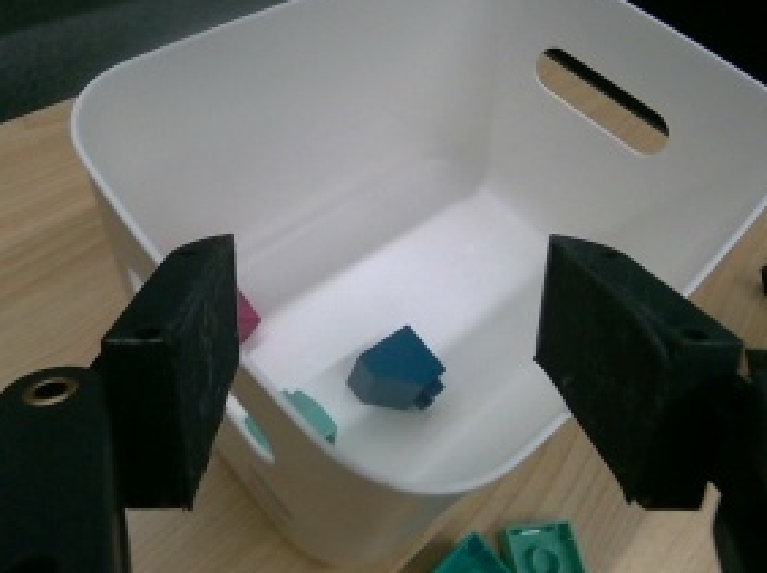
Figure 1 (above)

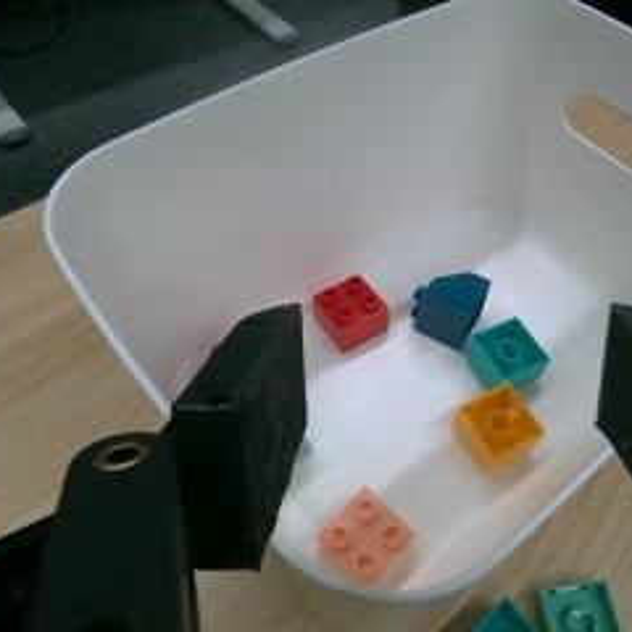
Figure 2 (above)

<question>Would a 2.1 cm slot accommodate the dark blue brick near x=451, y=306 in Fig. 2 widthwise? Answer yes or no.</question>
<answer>No.</answer>
